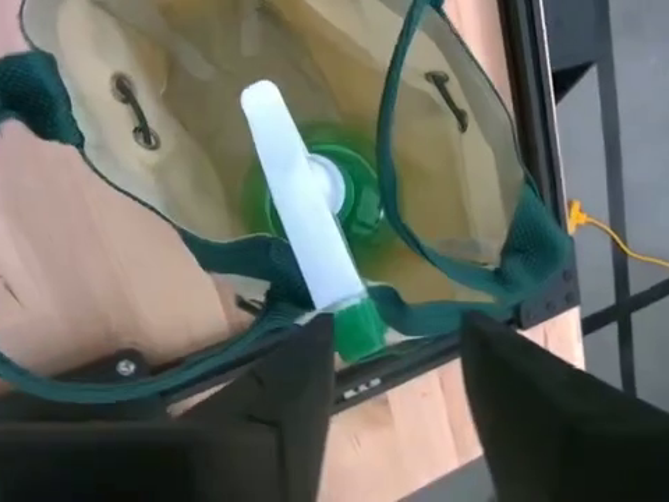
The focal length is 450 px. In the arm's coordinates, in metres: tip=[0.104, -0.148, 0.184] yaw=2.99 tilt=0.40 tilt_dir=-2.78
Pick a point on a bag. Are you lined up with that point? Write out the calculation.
Bag: pixel (474, 251)
Going straight down, the gripper lands at: (375, 312)
Gap right in the picture ≈ 0.066 m
Gap up in the picture ≈ 0.005 m
Picture right, in the arm's axes = (cos(yaw), sin(yaw)) = (cos(2.99), sin(2.99)) = (-0.989, 0.151)
Picture up, in the arm's axes = (-sin(yaw), cos(yaw)) = (-0.151, -0.989)
Move = gap right × picture right + gap up × picture up = 0.066 × (-0.989, 0.151) + 0.005 × (-0.151, -0.989) = (-0.066, 0.005) m
Target = tip + move = (0.104, -0.148) + (-0.066, 0.005) = (0.038, -0.143) m
Length of the move = √((-0.066)² + 0.005²) = 0.066 m
Lined up (within 0.02 m)? 0.066 ≥ 0.02, so no
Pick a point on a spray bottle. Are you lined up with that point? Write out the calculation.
Spray bottle: pixel (312, 229)
Going straight down, the gripper lands at: (375, 312)
Gap right in the picture ≈ -0.013 m
Gap up in the picture ≈ 0.021 m
Picture right, in the arm's axes = (cos(yaw), sin(yaw)) = (cos(2.99), sin(2.99)) = (-0.989, 0.151)
Picture up, in the arm's axes = (-sin(yaw), cos(yaw)) = (-0.151, -0.989)
Move = gap right × picture right + gap up × picture up = -0.013 × (-0.989, 0.151) + 0.021 × (-0.151, -0.989) = (0.010, -0.023) m
Target = tip + move = (0.104, -0.148) + (0.010, -0.023) = (0.114, -0.171) m
Length of the move = √(0.010² + (-0.023)²) = 0.025 m
Lined up (within 0.02 m)? 0.025 ≥ 0.02, so no
